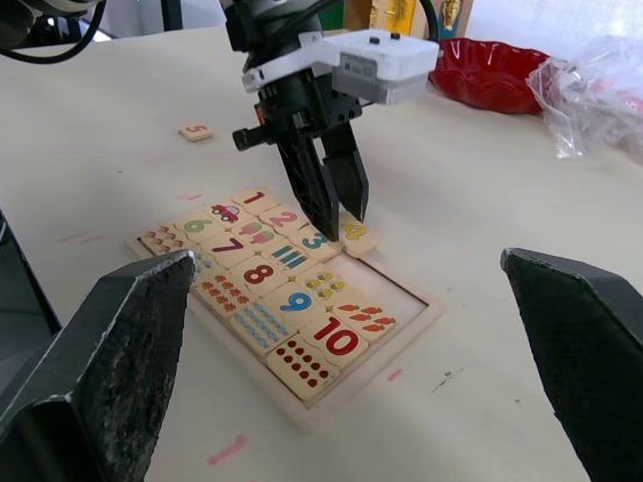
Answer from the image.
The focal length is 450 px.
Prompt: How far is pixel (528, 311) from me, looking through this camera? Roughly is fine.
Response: ~9 cm

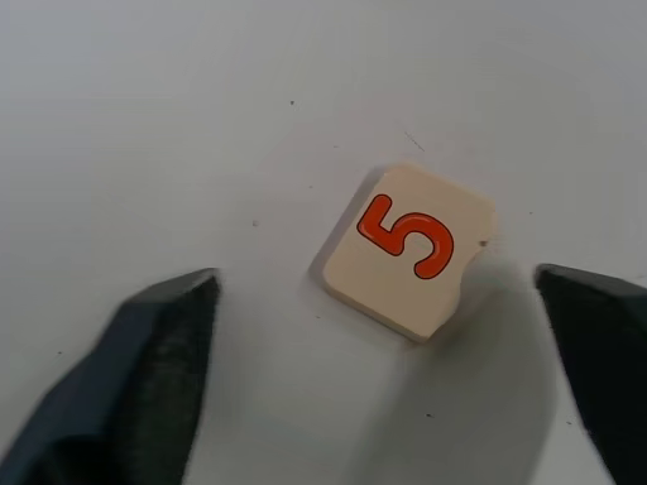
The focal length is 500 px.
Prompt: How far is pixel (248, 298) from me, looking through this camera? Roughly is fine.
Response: ~10 cm

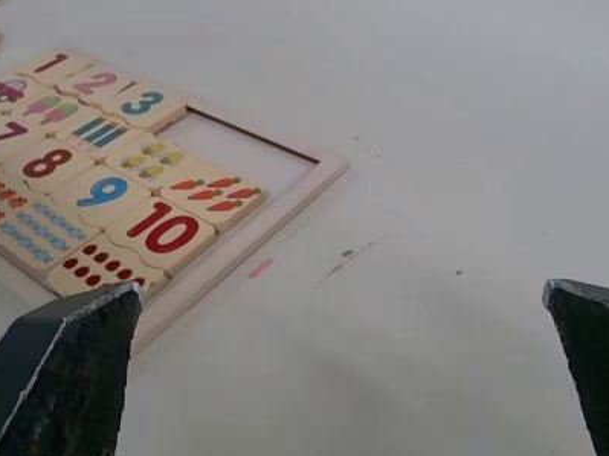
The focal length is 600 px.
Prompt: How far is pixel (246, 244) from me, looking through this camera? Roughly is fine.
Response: ~22 cm

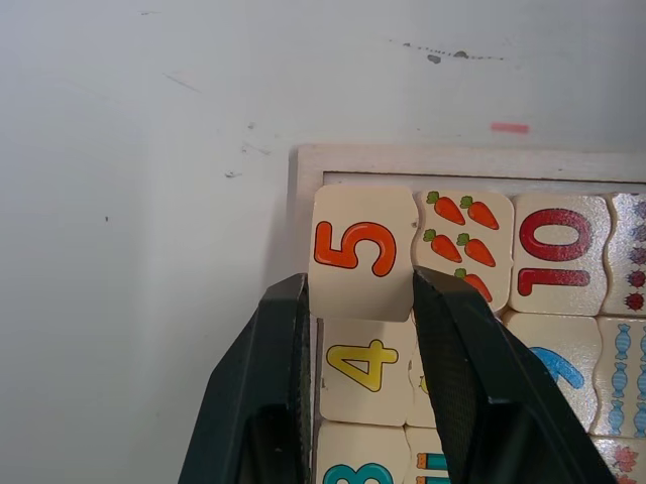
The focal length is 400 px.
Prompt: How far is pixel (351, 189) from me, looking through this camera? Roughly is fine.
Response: ~10 cm

